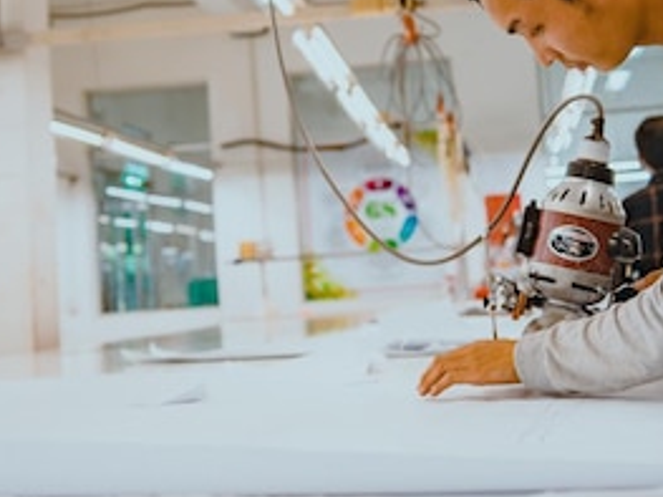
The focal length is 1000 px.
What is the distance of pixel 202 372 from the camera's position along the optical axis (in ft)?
7.21

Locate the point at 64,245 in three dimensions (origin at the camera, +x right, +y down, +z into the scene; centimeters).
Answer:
(-279, -4, 1057)

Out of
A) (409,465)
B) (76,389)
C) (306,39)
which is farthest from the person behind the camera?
(306,39)

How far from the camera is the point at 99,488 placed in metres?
0.84

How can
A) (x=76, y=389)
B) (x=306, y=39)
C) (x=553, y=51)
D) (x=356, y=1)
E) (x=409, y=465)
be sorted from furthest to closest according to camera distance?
1. (x=306, y=39)
2. (x=356, y=1)
3. (x=76, y=389)
4. (x=553, y=51)
5. (x=409, y=465)

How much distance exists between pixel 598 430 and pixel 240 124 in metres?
9.24

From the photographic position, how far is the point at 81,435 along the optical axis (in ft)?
3.49

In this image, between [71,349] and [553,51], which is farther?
[71,349]

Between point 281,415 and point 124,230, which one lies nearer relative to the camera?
point 281,415

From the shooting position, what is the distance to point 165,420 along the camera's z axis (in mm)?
1137

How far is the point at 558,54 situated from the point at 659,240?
8.84ft

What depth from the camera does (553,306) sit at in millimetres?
1511

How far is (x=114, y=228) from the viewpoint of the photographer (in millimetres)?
10883

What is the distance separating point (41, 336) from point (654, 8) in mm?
3561

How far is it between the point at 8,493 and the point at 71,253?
1001 centimetres

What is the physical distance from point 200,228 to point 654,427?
10.2 metres

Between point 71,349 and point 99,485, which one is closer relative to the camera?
point 99,485

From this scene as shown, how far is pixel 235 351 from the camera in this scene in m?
2.88

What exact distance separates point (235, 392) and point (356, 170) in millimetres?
8438

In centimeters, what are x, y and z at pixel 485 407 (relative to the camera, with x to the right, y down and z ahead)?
(17, 18, 115)

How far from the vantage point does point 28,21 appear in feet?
14.6

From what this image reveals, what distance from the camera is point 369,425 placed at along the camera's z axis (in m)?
1.03

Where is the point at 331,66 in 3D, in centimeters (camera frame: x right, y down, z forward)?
(0, -103, 561)
